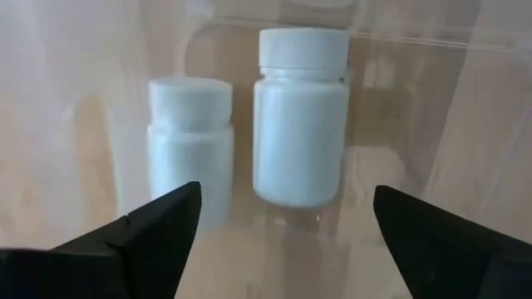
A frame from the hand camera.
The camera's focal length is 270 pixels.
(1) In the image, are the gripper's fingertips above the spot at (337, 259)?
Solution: Yes.
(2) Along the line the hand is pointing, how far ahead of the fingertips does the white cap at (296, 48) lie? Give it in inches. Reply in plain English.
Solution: Depth-wise, along the approach, the white cap at (296, 48) lies in front of the fingers by 0.2 in.
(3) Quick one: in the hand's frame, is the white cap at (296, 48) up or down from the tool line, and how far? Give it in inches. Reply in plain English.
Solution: For the arm to point straight at the white cap at (296, 48), its up/down shift in the gripper's frame is 2.3 in up.
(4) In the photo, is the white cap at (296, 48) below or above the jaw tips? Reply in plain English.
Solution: The white cap at (296, 48) appears above the jaw tips in the photo.
